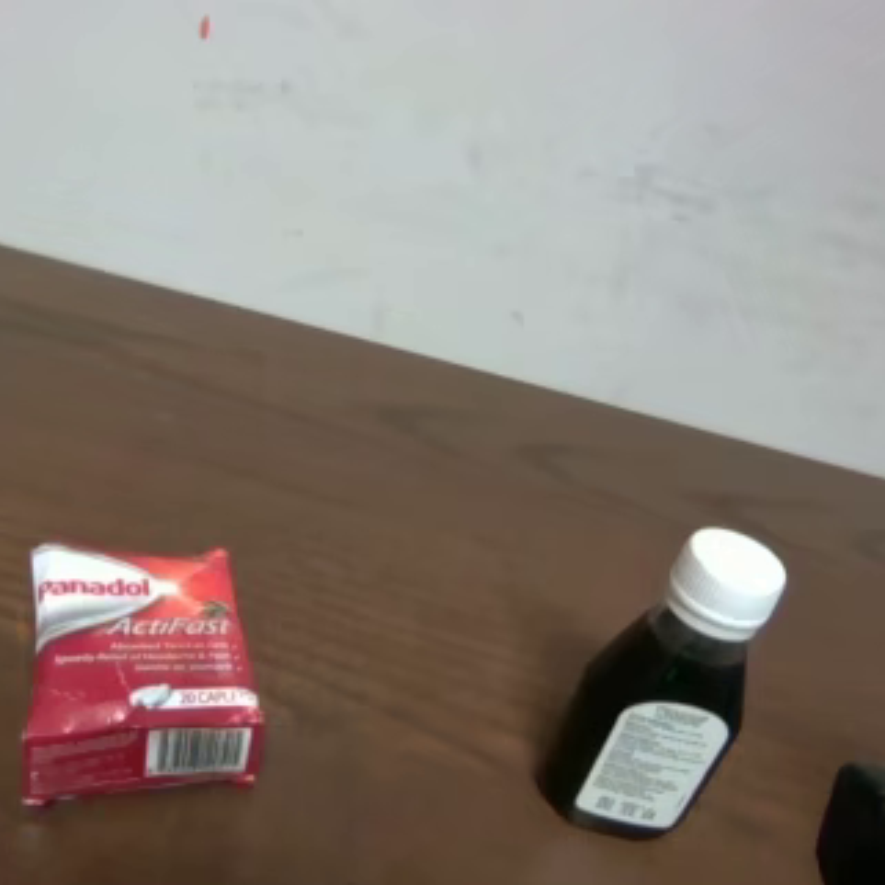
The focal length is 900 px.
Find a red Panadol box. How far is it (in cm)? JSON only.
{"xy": [144, 718], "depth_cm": 26.5}
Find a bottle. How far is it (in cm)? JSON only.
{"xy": [654, 718], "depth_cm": 27.7}
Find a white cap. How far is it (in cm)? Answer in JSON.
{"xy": [729, 577], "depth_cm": 25.5}
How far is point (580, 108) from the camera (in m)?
0.522
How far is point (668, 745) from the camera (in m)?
0.281
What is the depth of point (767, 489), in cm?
55.7
